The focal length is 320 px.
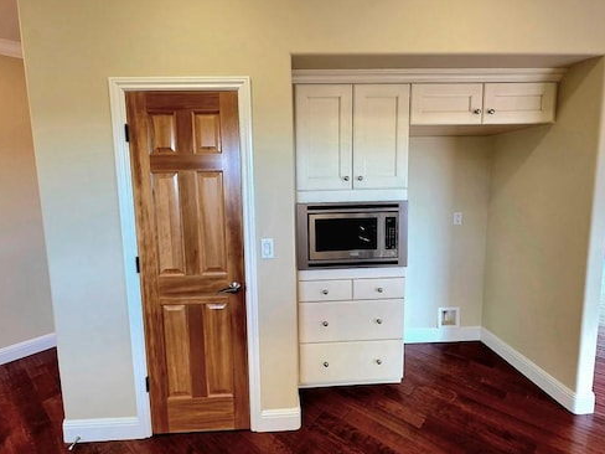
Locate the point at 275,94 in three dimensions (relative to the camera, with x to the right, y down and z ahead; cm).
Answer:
(-16, -74, 177)

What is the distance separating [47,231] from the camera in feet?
5.77

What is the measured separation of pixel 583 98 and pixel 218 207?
7.71 feet

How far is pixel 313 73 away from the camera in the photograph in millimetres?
2050

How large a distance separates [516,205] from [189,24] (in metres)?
2.67

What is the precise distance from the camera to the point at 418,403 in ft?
7.68

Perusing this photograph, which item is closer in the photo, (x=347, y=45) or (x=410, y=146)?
(x=347, y=45)

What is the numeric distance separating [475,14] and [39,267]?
3855 millimetres

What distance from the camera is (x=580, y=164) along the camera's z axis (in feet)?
6.83

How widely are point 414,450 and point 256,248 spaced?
1491 mm

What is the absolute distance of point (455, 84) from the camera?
2191mm

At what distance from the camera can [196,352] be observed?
199cm

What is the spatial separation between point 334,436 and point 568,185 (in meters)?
2.20

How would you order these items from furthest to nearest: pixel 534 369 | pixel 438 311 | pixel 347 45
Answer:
pixel 438 311
pixel 534 369
pixel 347 45

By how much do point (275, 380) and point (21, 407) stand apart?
6.15 feet

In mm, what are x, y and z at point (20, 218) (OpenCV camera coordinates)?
(-2502, -75, 2725)

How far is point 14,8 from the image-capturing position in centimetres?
204

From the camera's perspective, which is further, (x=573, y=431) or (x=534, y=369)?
(x=534, y=369)

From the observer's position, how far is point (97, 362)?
1.93 m

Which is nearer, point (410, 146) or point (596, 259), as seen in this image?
point (596, 259)

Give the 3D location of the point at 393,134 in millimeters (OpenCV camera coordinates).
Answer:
(613, -634, 2194)

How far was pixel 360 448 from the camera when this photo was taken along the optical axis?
1.96 metres

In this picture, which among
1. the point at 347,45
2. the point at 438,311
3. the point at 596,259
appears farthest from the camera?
the point at 438,311
